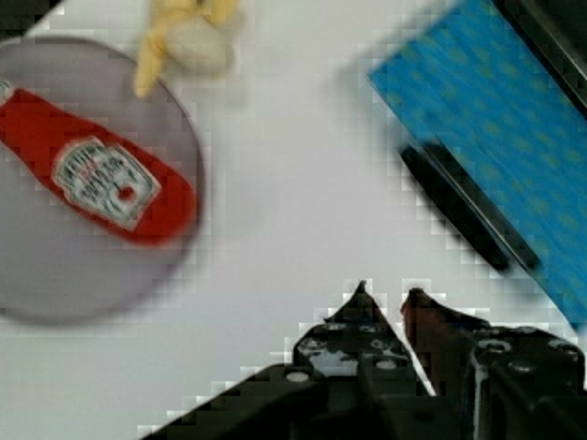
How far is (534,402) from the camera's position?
0.101m

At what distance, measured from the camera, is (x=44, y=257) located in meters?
0.461

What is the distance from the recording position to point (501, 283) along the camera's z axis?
48.6 centimetres

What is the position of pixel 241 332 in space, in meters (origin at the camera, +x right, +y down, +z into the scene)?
(-0.044, 0.096, 0.482)

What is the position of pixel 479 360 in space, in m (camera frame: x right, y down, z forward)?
(0.041, 0.031, 0.125)

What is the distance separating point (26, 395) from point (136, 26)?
1.039 ft

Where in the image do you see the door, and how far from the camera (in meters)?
[531, 154], 0.477 meters

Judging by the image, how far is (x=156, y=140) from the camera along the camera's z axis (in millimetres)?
457

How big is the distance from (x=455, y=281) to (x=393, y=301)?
56 mm

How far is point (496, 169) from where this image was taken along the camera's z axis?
1.560ft

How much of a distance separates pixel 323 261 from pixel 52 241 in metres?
0.223

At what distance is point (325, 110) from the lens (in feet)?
1.562

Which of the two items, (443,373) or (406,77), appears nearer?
(443,373)

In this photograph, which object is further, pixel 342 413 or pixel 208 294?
pixel 208 294

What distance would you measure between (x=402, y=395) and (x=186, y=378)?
0.417 metres

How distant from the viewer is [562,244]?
0.482 m

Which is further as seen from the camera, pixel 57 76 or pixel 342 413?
pixel 57 76

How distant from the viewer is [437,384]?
0.151 meters
